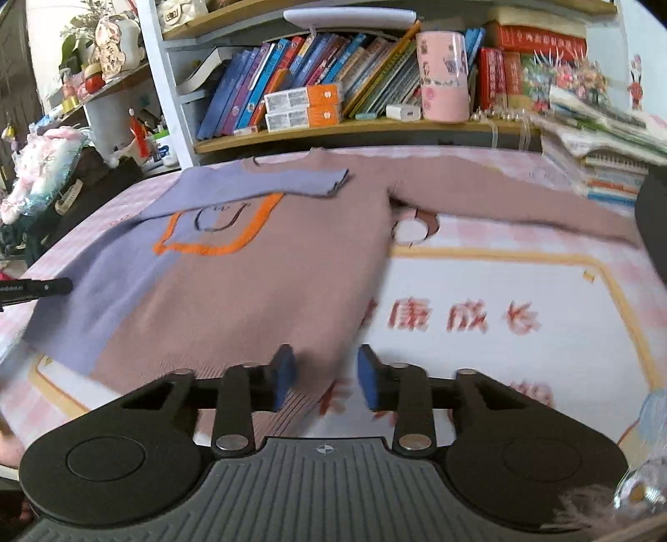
measured distance the two-tone sweater near (250,292) to the brown sleeve near (500,196)	26.3 centimeters
the pink printed table cover near (521,292) depth estimate	18.4 centimeters
the bookshelf near (334,129) depth estimate	52.5 centimeters
